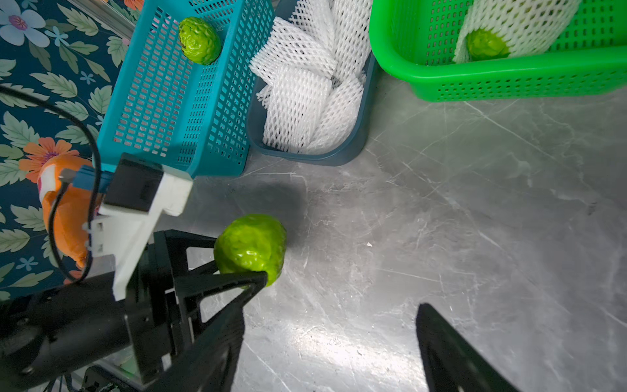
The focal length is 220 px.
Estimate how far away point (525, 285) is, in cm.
20.7
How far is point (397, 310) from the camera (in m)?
0.244
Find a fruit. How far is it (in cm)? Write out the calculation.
Pixel: (250, 247)
Edge pixels: (219, 236), (284, 255)
Span in the image = √((284 − 219)² + (255 − 236)²) = 68 px
Physical span ≈ 6.9 cm
Depth = focal length × physical span / span in the image = 220 × 6.9 / 68 = 22.3 cm
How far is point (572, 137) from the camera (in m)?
0.213
